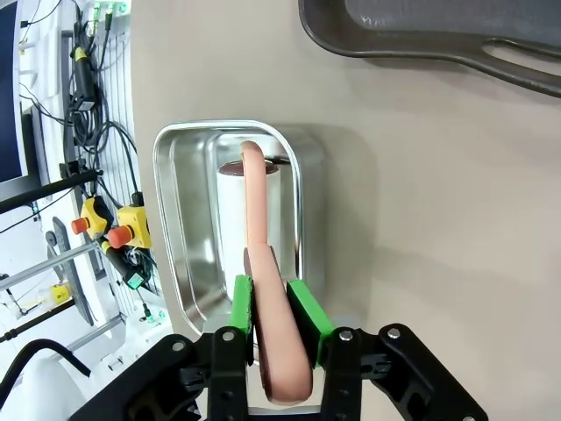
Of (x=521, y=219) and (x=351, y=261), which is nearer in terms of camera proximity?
(x=521, y=219)

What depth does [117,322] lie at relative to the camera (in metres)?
0.906

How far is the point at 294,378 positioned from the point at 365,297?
0.139m

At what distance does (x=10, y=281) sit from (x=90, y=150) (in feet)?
1.371

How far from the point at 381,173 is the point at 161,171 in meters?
0.160

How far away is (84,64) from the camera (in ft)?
1.859

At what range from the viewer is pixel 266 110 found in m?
0.226

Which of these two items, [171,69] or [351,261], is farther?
[171,69]

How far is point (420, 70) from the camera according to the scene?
16.0cm

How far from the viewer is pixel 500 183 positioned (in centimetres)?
15.3

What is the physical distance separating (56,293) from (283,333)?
1.287 meters

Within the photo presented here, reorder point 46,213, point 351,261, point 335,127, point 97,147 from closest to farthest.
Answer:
point 335,127, point 351,261, point 97,147, point 46,213

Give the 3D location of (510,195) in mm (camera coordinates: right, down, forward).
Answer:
(134, -13, 151)

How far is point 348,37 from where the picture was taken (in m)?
0.161

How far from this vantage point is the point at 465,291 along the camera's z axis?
18.3 cm

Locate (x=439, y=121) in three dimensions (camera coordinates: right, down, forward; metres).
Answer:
(0.092, -0.056, 0.164)

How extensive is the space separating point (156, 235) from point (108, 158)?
1.362 feet

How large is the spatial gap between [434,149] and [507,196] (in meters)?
0.054

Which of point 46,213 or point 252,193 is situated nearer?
point 252,193

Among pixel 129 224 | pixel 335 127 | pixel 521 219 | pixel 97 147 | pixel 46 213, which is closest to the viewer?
pixel 521 219

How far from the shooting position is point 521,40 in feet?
0.380

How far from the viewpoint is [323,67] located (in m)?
0.192

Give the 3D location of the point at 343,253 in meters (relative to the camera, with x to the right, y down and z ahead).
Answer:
(0.045, 0.027, 0.228)
